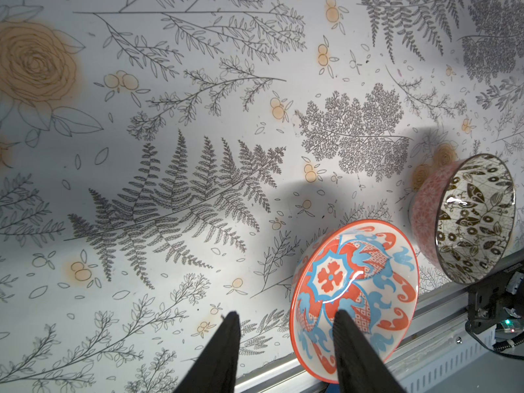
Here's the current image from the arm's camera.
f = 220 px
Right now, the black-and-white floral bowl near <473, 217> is 26.8 cm from the gripper tips.
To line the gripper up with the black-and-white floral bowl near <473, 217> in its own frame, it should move 21.6 cm to the right and 4.7 cm down.
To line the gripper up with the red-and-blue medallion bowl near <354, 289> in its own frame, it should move 7.1 cm to the right and 9.1 cm down.
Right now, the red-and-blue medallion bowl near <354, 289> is 15.0 cm from the gripper tips.
